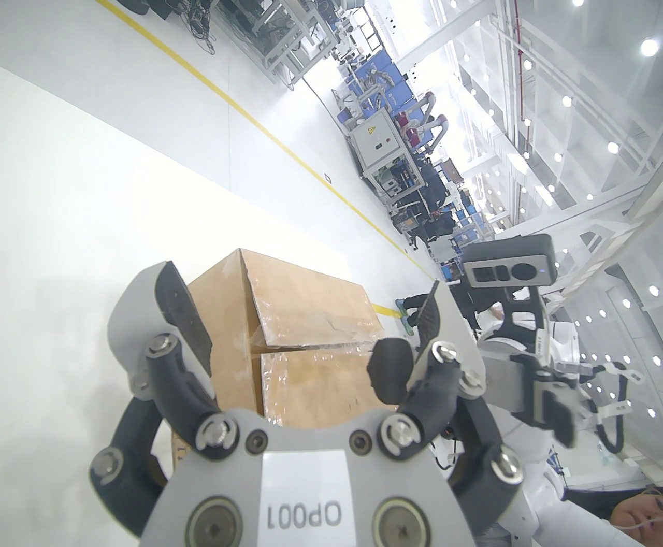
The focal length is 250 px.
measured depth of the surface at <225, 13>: 2.6 m
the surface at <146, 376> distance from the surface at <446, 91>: 8.7 m
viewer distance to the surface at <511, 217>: 6.8 m
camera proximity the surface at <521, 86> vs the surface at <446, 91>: the surface at <521, 86>
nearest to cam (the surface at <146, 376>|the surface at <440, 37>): the surface at <146, 376>
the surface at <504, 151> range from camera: 6.6 m
